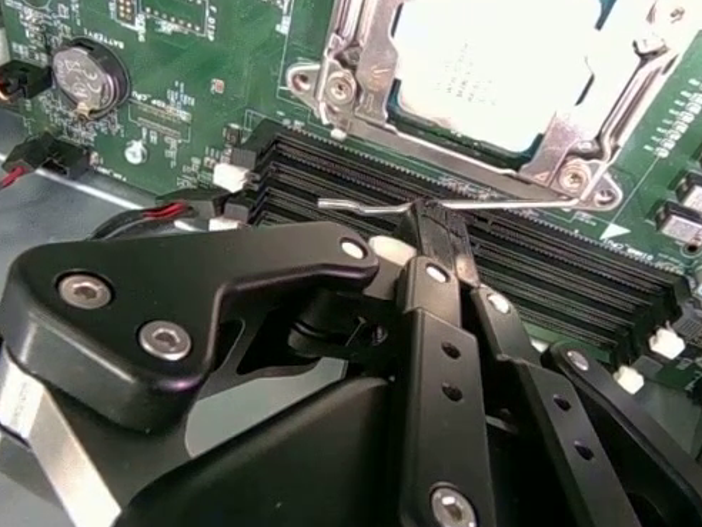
depth of the surface at x=264, y=464 = 6.7 cm
the surface at x=209, y=323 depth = 8.0 cm
the surface at x=659, y=180 distance to camera = 15.4 cm
estimated depth of the surface at x=170, y=237 = 9.3 cm
